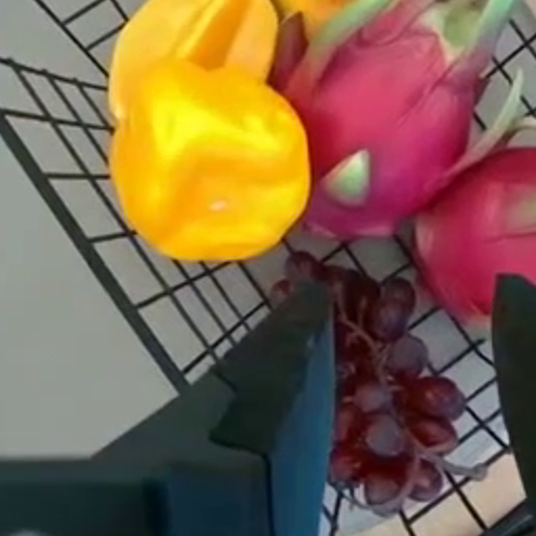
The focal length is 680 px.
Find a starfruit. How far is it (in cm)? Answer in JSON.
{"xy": [185, 21], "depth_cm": 31.8}
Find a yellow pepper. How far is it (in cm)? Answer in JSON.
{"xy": [206, 151], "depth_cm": 24.1}
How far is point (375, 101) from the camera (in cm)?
27.1
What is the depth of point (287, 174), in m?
0.26
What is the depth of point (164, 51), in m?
0.32
